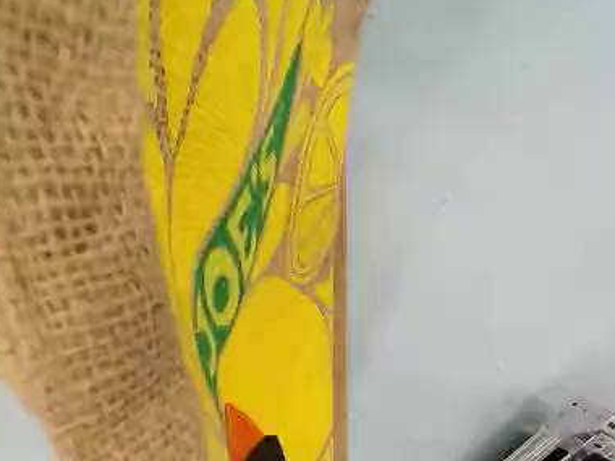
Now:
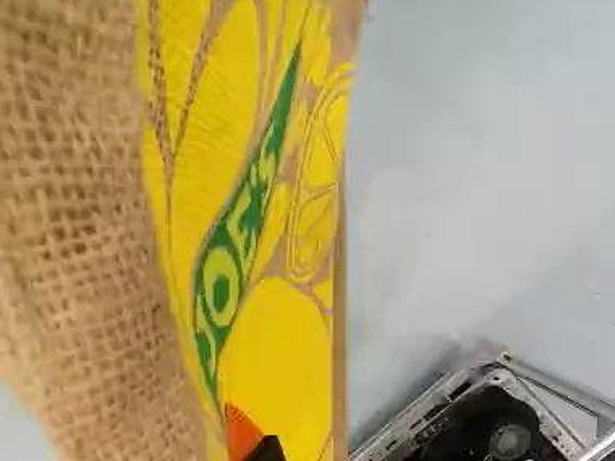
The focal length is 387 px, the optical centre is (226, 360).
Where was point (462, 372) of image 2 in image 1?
[552, 438]
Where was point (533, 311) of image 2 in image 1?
out of view
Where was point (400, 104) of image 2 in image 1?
[462, 128]
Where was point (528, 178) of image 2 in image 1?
out of view
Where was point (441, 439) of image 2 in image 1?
out of view
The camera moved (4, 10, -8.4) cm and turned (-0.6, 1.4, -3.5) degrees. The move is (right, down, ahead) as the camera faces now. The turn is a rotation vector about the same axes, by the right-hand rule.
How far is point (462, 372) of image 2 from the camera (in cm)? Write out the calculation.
Same point in image 1: (552, 438)
Lens distortion: small
With the camera's turn undone = (552, 438) rotated by (0.6, -1.4, 3.5) degrees = (530, 451)
Shift in y = 451 - 372 = 79 px
Pixels from centre = 451 - 360 = 91 px
Depth = (focal length · move down - pixels from centre · move ahead) / shift = (387 · 10 - 91 · (-8.4)) / 79 = (3870 - (-764.4)) / 79 = 4634.4 / 79 = 58.7 cm
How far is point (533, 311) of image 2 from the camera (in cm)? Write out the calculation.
Same point in image 1: out of view, so can't triangulate
Depth by eye ≈ 61.2 cm
